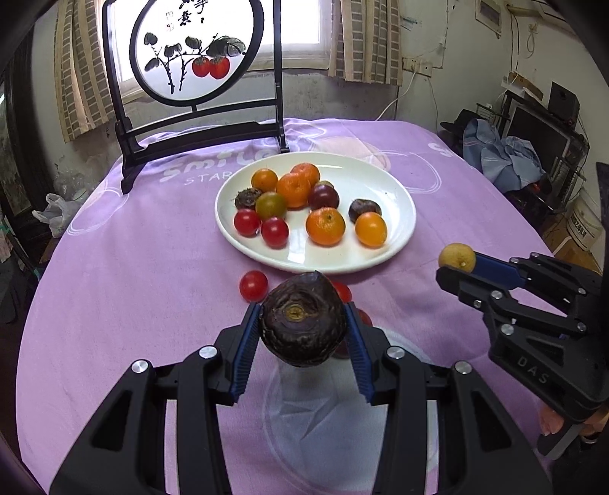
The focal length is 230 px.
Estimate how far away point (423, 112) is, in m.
0.99
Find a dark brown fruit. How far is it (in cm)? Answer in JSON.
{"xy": [303, 318], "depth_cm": 10.3}
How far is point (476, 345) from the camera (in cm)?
17.7
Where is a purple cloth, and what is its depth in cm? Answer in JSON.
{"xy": [142, 275], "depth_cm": 23.5}
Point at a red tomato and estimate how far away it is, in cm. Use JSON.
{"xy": [254, 282], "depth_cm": 21.0}
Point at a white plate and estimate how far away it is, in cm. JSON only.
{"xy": [354, 178], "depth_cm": 35.3}
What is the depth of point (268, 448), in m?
0.13
